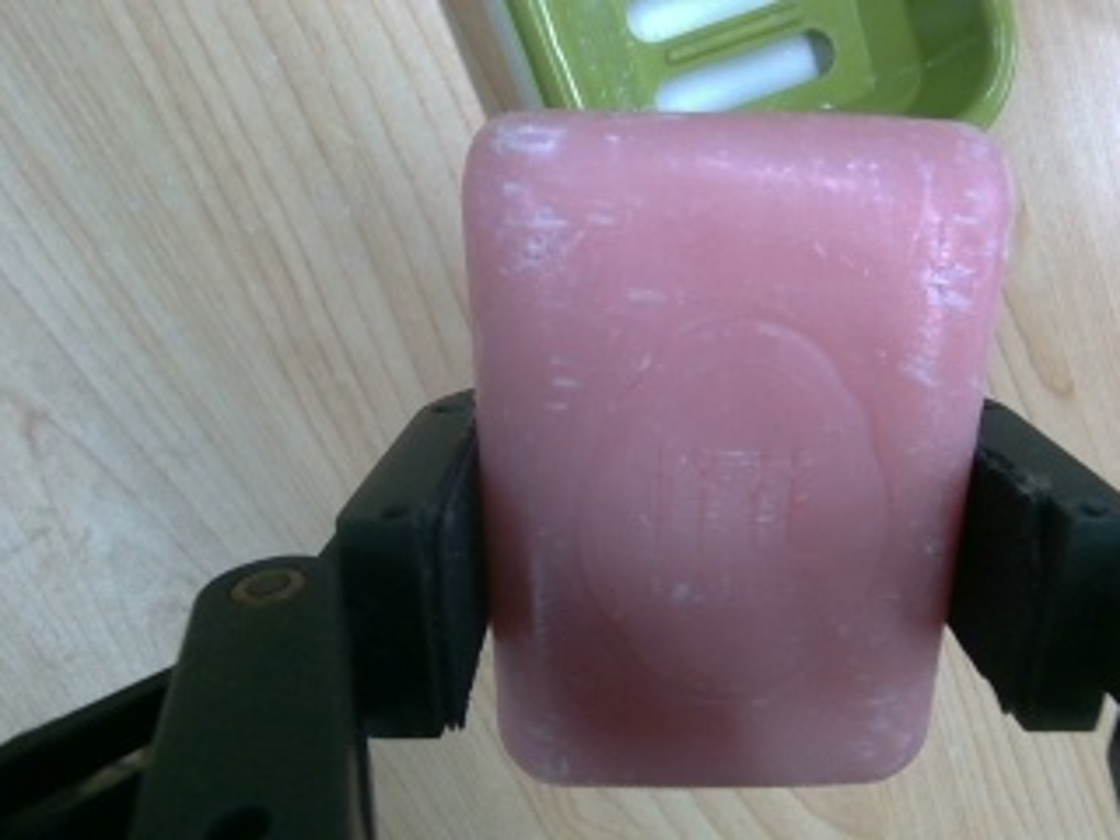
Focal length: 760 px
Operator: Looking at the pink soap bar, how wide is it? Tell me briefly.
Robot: About 4.5 cm.
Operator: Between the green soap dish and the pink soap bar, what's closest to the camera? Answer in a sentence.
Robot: The pink soap bar is closer to the camera.
